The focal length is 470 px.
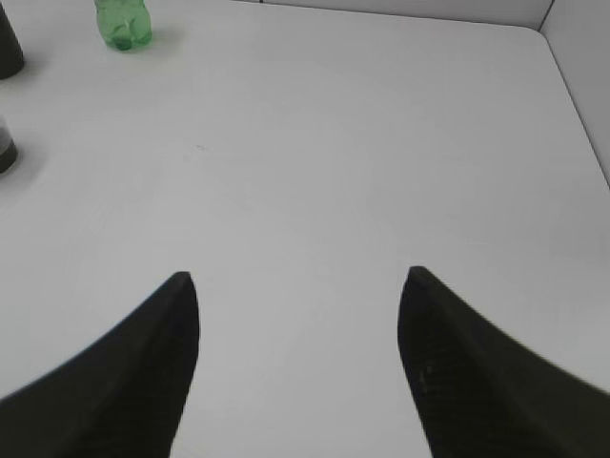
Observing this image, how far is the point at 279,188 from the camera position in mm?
444

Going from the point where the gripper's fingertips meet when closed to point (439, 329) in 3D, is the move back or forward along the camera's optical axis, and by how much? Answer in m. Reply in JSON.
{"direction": "back", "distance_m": 0.027}

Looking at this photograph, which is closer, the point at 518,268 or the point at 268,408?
the point at 268,408

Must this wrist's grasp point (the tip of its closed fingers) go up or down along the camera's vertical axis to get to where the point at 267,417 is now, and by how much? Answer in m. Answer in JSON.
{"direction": "down", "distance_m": 0.113}

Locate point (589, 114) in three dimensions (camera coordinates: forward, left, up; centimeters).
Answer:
(51.6, -30.9, 10.7)

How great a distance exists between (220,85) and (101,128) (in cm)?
13.7

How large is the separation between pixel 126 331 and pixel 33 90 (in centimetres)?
52.7

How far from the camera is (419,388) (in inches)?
4.22

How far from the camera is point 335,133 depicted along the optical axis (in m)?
0.495

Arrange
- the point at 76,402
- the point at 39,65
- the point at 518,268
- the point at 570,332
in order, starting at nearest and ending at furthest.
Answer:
the point at 76,402, the point at 570,332, the point at 518,268, the point at 39,65

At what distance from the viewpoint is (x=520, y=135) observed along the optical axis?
0.505 metres

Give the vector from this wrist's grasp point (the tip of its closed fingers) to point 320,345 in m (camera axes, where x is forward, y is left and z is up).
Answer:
(0.228, -0.011, -0.075)

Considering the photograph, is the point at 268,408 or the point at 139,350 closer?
the point at 139,350

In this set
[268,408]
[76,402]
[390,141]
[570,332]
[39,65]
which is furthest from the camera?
[39,65]

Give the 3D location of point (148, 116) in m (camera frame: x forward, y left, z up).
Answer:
(0.498, 0.168, 0.100)

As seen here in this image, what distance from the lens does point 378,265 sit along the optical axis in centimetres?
39.5

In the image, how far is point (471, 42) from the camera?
0.614 meters

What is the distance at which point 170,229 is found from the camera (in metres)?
0.409

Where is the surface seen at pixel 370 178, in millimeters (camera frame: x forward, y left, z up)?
(457, -62, 32)

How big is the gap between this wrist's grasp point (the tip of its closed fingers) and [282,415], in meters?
0.228

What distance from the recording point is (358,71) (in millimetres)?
565

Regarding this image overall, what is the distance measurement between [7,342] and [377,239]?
0.297 metres

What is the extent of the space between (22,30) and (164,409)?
64.8 cm

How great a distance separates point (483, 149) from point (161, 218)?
32.9 centimetres

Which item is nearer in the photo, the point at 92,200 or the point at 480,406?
the point at 480,406

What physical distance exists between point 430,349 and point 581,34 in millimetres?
578

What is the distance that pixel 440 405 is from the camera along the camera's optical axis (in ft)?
0.313
